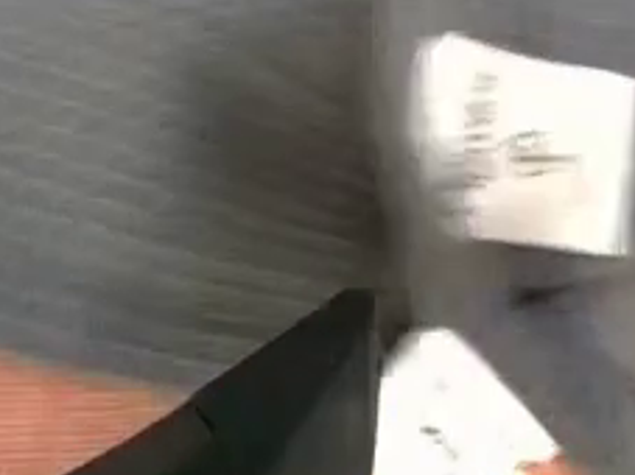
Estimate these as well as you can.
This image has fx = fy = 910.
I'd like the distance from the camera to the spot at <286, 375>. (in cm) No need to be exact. Around 8 cm
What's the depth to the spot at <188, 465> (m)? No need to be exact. Around 0.07 m
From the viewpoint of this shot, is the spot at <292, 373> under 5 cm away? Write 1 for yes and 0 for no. 0
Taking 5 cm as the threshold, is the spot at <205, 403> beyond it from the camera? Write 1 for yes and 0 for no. 1
